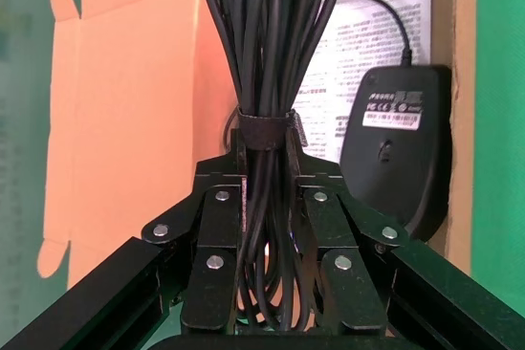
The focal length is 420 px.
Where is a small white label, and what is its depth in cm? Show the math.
Position in the image: (397, 120)
Edge pixels: (363, 119), (419, 121)
Span in the image = √((419 − 363)² + (121 − 119)²) = 56 px
Physical span ≈ 3.1 cm
Depth = focal length × physical span ÷ span in the image = 420 × 3.1 ÷ 56 = 23.2 cm
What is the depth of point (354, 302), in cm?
8.2
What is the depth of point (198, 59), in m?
0.292
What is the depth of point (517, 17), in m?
0.202
